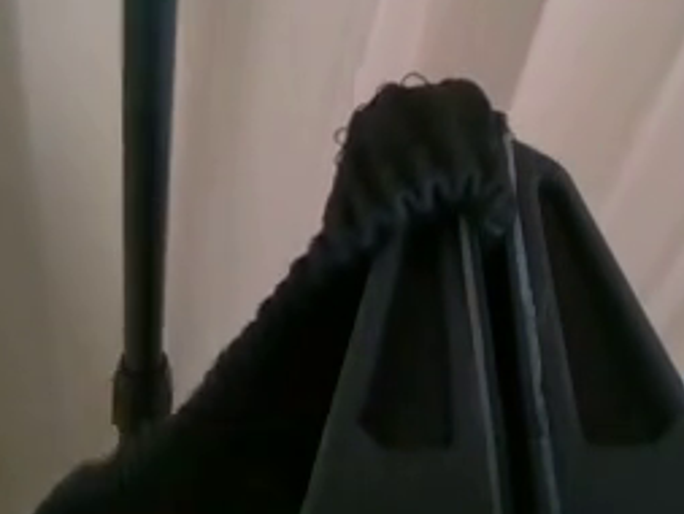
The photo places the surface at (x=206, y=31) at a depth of 61 cm.
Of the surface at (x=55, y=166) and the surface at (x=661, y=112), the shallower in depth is the surface at (x=55, y=166).
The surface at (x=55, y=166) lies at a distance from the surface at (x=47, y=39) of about 12 cm.
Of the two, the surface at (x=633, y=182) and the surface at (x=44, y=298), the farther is the surface at (x=633, y=182).
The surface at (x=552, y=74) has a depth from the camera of 75 cm.
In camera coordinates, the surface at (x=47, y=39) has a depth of 58 cm.
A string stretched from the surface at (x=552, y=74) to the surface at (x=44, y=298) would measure 49 cm.
